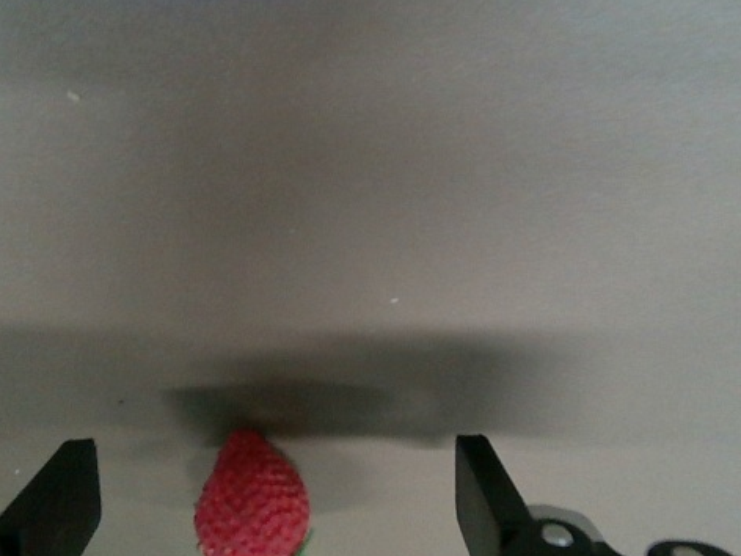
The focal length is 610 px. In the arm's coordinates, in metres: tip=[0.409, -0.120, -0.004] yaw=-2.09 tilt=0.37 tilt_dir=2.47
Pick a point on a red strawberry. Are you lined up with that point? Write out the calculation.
Red strawberry: at (253, 509)
Going straight down, the gripper lands at: (277, 446)
Gap right in the image ~ -0.005 m
Gap up in the image ~ -0.009 m
Image right, in the arm's axes = (cos(yaw), sin(yaw)) = (cos(-2.09), sin(-2.09)) = (-0.496, -0.868)
Image up, in the arm's axes = (-sin(yaw), cos(yaw)) = (0.868, -0.496)
Move = gap right * image right + gap up * image up = -0.005 * (-0.496, -0.868) + (-0.009) * (0.868, -0.496) = (-0.005, 0.009) m
Target = tip + move = (0.409, -0.120) + (-0.005, 0.009) = (0.404, -0.111) m
Length of the move = sqrt((-0.005)**2 + 0.009**2) = 0.010 m
Lined up (within 0.02 m)? 0.010 < 0.02, so yes
